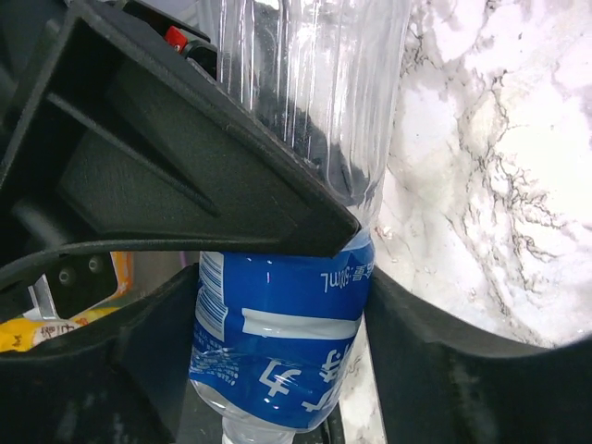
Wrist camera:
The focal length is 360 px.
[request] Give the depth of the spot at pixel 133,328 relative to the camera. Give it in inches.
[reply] 3.3 in
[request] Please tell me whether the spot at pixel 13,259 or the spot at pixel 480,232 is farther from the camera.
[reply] the spot at pixel 480,232
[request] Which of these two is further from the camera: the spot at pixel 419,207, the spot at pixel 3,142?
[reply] the spot at pixel 419,207
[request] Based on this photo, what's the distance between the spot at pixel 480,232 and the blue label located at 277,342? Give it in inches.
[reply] 10.7 in
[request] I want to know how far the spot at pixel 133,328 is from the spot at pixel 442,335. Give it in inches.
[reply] 2.7 in
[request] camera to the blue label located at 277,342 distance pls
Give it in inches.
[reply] 4.5 in
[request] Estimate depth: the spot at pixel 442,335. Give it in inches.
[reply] 2.9 in
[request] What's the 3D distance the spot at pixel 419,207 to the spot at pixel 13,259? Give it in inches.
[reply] 12.5 in
